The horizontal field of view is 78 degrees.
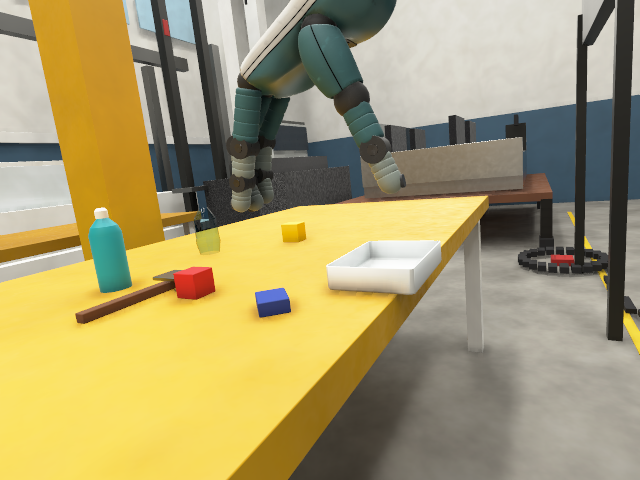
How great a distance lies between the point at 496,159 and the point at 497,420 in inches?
126.73

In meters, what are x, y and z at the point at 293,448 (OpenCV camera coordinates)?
(-0.025, 0.194, 0.365)

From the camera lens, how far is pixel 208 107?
4593 mm

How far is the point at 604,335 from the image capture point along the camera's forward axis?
202.5 cm

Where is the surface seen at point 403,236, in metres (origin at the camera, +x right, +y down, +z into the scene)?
(0.241, -0.010, 1.129)

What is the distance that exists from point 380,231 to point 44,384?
0.965m

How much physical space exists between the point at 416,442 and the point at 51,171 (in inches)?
145.29

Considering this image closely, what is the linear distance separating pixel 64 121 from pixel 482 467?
227.5 cm

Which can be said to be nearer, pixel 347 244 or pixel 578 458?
pixel 347 244

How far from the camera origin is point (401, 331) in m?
2.329

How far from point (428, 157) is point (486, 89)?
3.540 meters

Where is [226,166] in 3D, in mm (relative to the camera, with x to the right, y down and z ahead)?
(-1183, -930, 4954)

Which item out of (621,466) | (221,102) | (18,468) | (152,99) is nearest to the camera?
(18,468)

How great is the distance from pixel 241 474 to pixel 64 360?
36.0 centimetres

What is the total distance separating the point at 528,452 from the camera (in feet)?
4.276

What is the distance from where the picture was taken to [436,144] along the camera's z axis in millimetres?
7478

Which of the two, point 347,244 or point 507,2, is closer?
point 347,244

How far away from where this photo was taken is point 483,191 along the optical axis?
4.385m

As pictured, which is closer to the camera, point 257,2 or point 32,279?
point 32,279

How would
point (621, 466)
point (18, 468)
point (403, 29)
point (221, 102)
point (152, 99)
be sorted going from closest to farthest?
point (18, 468) < point (621, 466) < point (221, 102) < point (152, 99) < point (403, 29)

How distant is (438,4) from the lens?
7.010m

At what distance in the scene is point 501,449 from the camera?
1329mm

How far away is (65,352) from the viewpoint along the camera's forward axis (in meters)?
0.551
